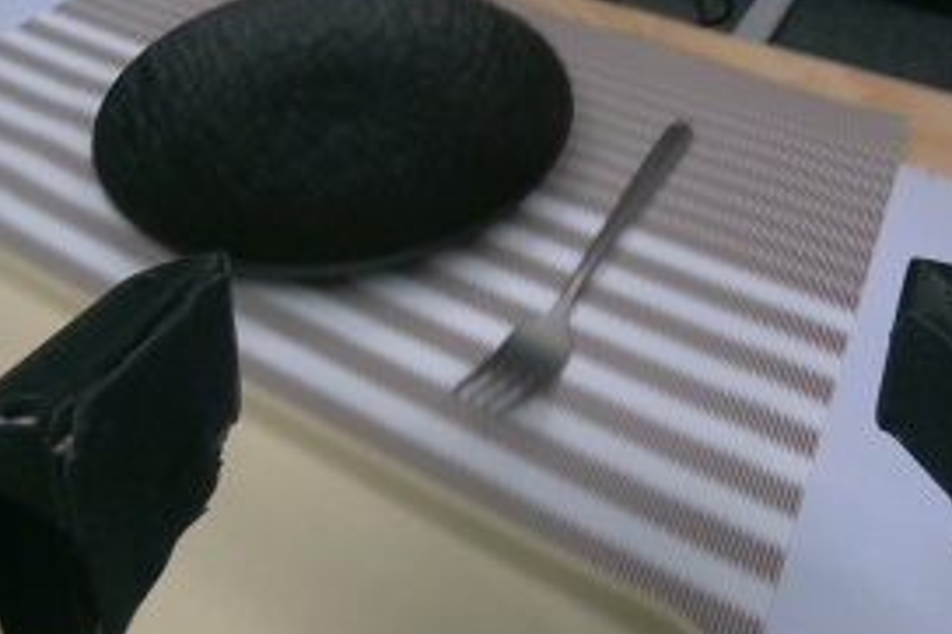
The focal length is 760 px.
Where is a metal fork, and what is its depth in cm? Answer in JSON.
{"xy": [579, 281], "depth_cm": 29.0}
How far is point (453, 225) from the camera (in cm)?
28.6
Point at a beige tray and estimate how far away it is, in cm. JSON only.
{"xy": [316, 569], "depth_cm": 22.0}
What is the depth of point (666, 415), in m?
0.256
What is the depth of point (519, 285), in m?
0.294
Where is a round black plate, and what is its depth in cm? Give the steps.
Position in the image: (330, 124)
Edge pixels: (96, 126), (568, 126)
Apparent size = 568 - 96 = 472 px
Real size ≈ 20.3 cm
Depth = focal length * real size / apparent size = 760 * 20.3 / 472 = 32.7 cm
